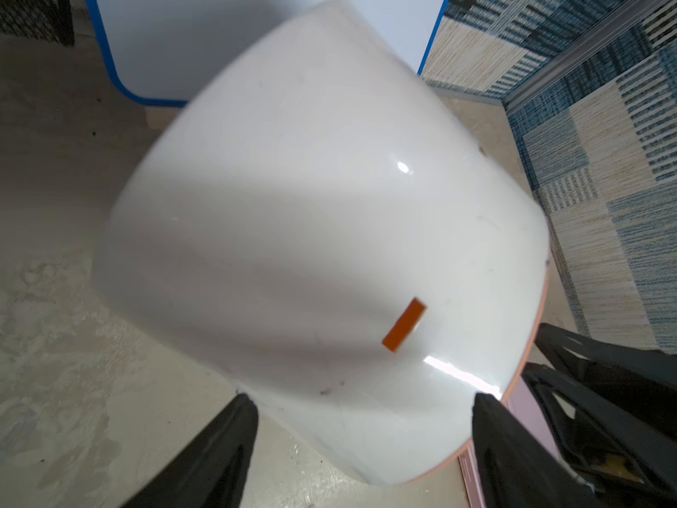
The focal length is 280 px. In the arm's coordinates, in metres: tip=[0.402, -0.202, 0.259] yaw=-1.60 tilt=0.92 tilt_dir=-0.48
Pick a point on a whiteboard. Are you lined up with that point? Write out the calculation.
Whiteboard: pixel (167, 43)
Spot straight below the gripper: (344, 399)
Offset right in the picture ≈ -0.109 m
Offset up in the picture ≈ 0.226 m
Picture right, in the arm's axes = (cos(yaw), sin(yaw)) = (cos(-1.60), sin(-1.60)) = (-0.029, -1.000)
Picture up, in the arm's axes = (-sin(yaw), cos(yaw)) = (1.000, -0.029)
Move = offset right · picture right + offset up · picture up = -0.109 · (-0.029, -1.000) + 0.226 · (1.000, -0.029) = (0.229, 0.102) m
Goal = tip + move = (0.402, -0.202) + (0.229, 0.102) = (0.631, -0.100) m
Length of the move = √(0.229² + 0.102²) = 0.251 m
Lined up (within 0.02 m)? 0.251 ≥ 0.02, so no
